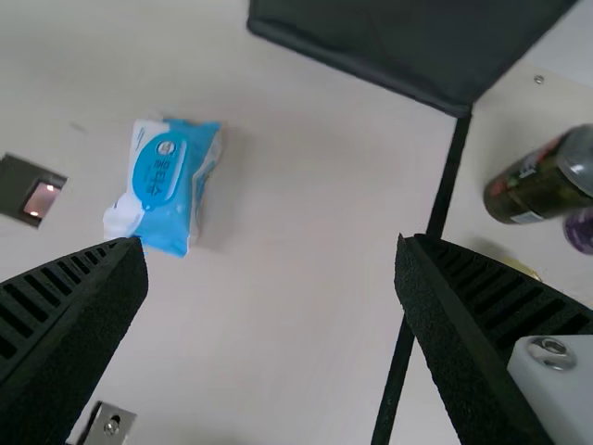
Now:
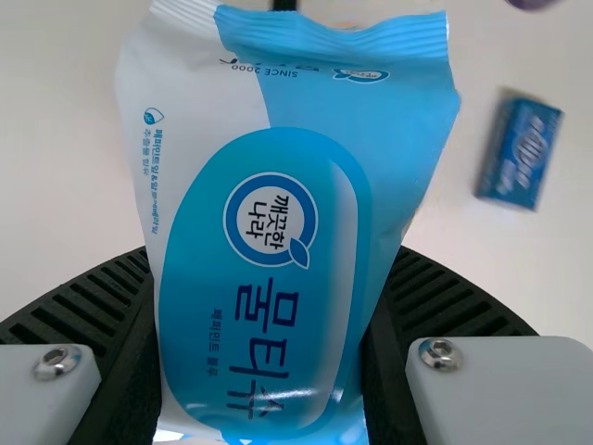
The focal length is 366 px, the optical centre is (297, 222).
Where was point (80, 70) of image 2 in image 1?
[314, 222]
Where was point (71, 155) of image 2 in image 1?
[294, 271]
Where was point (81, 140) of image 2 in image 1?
[302, 263]
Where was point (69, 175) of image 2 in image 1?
[288, 283]
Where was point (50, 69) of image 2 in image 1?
[297, 216]
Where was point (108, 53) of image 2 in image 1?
[334, 216]
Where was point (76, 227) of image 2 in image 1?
[282, 319]
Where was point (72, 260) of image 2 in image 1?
[273, 341]
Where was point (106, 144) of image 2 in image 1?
[317, 269]
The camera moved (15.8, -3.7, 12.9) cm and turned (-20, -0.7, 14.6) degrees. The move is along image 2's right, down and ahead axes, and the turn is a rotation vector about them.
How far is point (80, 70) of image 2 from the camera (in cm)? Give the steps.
Match in image 1: (314, 222)
Lens distortion: small
Without the rotation = (314, 222) rotated by (20, 0.7, -14.6) degrees = (302, 85)
Shift in x = 302 - 80 = 222 px
Pixels from centre = 302 - 297 = 5 px
Depth = (focal length * move right - pixels from centre * move ahead) / shift = (366 * 15.8 - 5 * 12.9) / 222 = (5782.8 - 64.5) / 222 = 5718.3 / 222 = 25.8 cm
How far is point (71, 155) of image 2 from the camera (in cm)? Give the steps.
Match in image 1: (294, 271)
Lens distortion: small
Without the rotation = (294, 271) rotated by (20, 0.7, -14.6) degrees = (295, 142)
Shift in x = 295 - 71 = 224 px
Pixels from centre = 295 - 297 = -2 px
Depth = (focal length * move right - pixels from centre * move ahead) / shift = (366 * 15.8 - (-2) * 12.9) / 224 = (5782.8 - (-25.8)) / 224 = 5808.6 / 224 = 25.9 cm
